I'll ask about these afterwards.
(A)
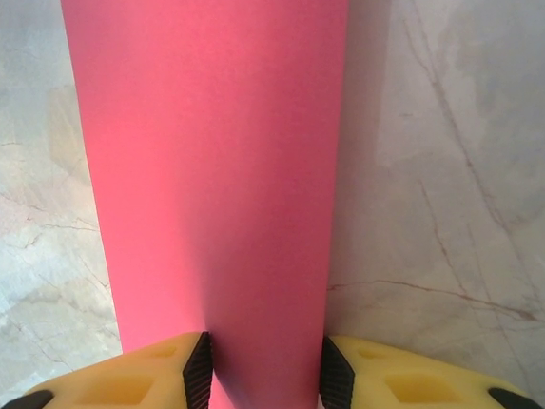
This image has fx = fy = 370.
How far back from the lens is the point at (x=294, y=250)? ~7.8 centimetres
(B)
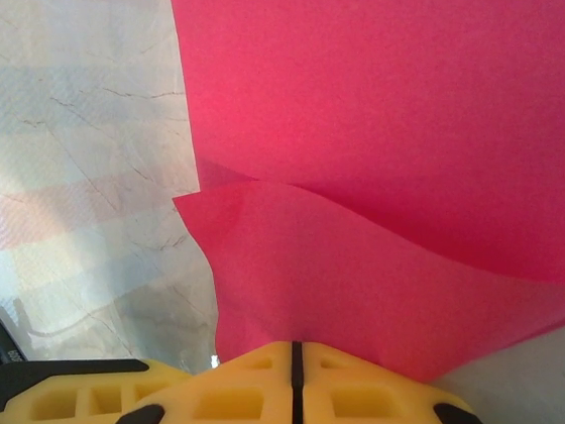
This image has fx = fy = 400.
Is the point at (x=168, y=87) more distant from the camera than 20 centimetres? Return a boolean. false
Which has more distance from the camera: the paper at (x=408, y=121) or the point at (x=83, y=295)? the point at (x=83, y=295)
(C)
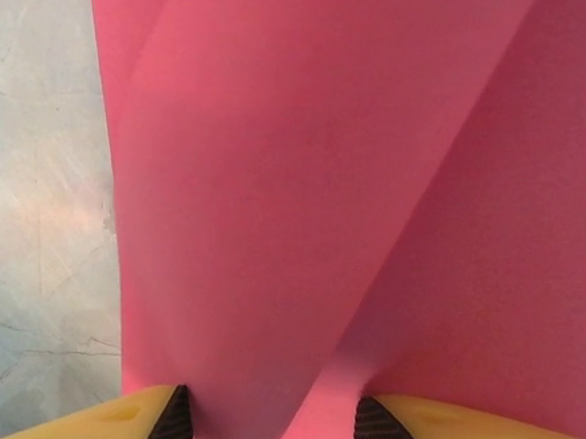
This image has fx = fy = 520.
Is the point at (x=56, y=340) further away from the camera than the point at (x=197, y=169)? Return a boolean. true
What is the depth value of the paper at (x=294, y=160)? ~7.4 centimetres
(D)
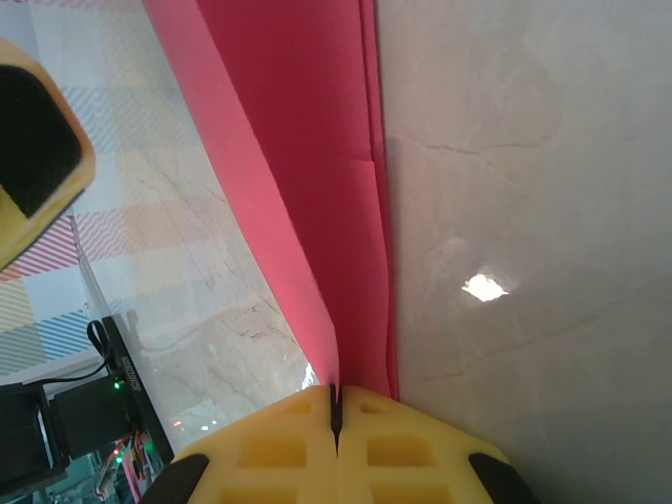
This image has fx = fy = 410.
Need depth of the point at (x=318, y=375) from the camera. ~10.1 centimetres
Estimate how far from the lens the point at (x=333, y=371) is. ~9.2 centimetres
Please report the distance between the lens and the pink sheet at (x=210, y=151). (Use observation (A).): ~8.2 centimetres
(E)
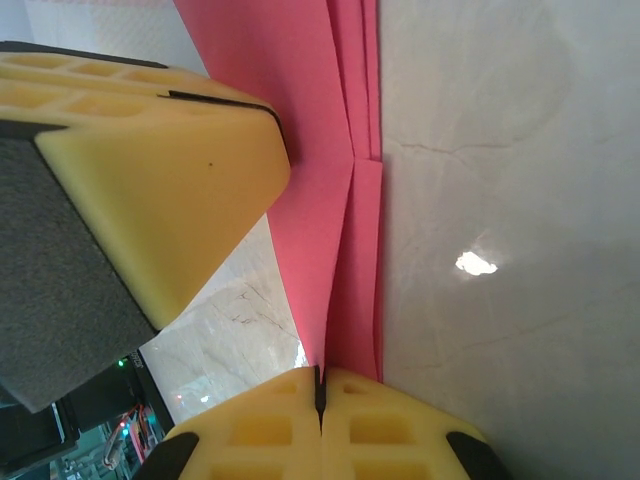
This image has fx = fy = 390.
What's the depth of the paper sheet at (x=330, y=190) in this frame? ~7.6 centimetres
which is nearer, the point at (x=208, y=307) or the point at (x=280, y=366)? the point at (x=280, y=366)
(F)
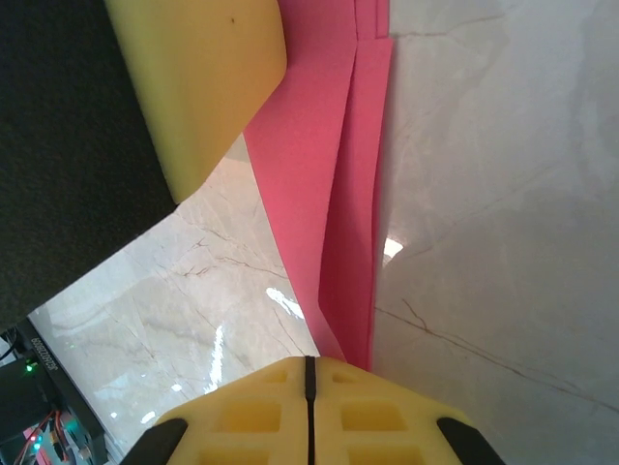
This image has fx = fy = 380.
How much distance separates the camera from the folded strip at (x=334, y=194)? ~7.9 centimetres
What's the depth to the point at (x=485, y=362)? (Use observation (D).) ~6.4 centimetres
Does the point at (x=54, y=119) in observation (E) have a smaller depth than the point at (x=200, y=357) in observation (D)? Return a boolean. true
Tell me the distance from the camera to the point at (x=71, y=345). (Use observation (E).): ~6.4 centimetres
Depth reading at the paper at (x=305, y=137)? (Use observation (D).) ~7.7 centimetres
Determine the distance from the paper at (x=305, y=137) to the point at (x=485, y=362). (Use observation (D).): ~5.0 centimetres
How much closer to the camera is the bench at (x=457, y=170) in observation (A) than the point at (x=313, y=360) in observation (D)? 3.9 centimetres
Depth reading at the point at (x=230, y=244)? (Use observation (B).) ~9.9 centimetres
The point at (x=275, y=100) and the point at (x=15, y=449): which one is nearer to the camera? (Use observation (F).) the point at (x=275, y=100)
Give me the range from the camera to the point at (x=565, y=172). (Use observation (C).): ~6.3 centimetres
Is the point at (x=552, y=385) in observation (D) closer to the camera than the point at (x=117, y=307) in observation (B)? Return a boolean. true
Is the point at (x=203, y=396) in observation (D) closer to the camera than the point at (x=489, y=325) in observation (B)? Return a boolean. false
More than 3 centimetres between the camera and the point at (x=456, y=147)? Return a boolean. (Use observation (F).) true
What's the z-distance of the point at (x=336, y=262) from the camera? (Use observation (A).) ~8.2 centimetres
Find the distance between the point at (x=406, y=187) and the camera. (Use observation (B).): ~6.5 centimetres
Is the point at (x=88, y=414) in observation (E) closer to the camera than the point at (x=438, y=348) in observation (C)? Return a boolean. false
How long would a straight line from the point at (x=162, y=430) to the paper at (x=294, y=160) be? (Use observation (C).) ~4.3 centimetres
